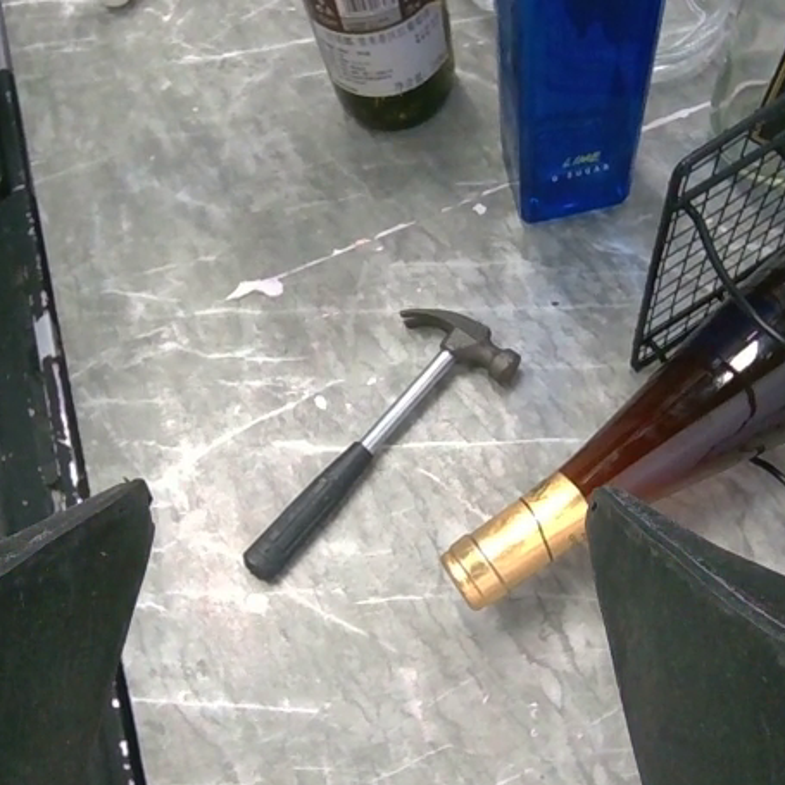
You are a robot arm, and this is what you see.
Question: Which border of the frame, right or left, lies nearest the gold cap at x=533, y=530?
Answer: right

Question: Would the NumPy slice img[:, img.shape[1] // 2:] include the amber bottle at x=732, y=397?
Answer: yes

Question: If the camera had to face the amber bottle at x=732, y=397 squarely, which way would it rotate, left or right?
Answer: right

